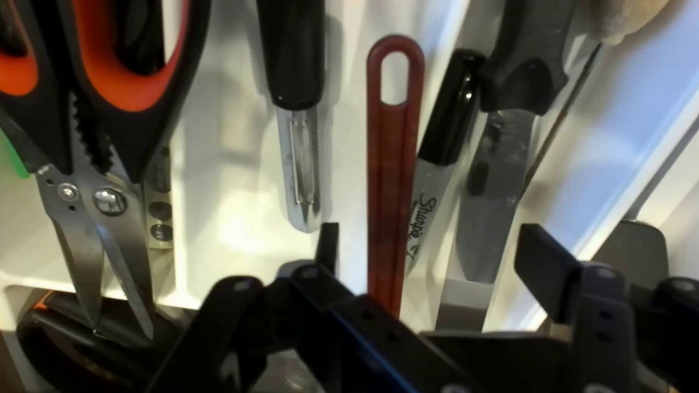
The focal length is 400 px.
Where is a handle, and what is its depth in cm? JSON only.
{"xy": [522, 72], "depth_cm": 15.1}
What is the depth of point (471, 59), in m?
0.164
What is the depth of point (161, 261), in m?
0.202
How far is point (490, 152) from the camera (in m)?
0.172
